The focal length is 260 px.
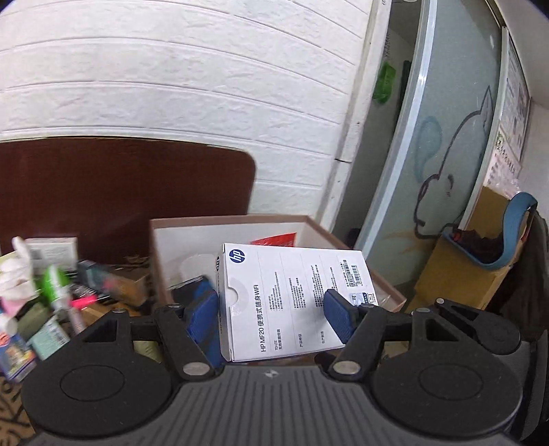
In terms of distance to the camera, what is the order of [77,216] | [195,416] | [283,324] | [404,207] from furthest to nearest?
1. [404,207]
2. [77,216]
3. [283,324]
4. [195,416]

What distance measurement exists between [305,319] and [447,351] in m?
0.09

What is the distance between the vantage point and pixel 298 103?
44.8 centimetres

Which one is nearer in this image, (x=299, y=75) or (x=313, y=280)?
(x=313, y=280)

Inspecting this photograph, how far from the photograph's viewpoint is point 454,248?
792 millimetres

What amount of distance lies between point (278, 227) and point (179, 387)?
0.43 m

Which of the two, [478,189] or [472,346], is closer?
[472,346]

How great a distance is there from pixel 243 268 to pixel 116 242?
0.34 meters

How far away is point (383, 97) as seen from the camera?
1.46 m

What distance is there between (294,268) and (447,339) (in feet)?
0.35

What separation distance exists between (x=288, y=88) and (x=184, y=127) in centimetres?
20.5

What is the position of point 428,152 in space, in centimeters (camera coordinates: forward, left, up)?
(64.3, -48.0, 24.8)

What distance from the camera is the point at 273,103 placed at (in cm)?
42.9

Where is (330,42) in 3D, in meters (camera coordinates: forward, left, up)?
(0.401, -0.122, 0.386)

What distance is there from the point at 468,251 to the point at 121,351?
986 millimetres

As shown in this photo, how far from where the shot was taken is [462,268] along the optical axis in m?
0.76

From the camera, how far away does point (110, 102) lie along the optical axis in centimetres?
30.6

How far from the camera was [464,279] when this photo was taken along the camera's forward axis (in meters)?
0.75

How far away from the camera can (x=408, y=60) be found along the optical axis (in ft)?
4.75

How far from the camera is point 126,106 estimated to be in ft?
1.06

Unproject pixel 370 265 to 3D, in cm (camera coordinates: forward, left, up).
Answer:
(76.1, -31.7, -10.2)

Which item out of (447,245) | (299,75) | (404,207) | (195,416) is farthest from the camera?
(447,245)

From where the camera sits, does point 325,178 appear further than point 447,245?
No
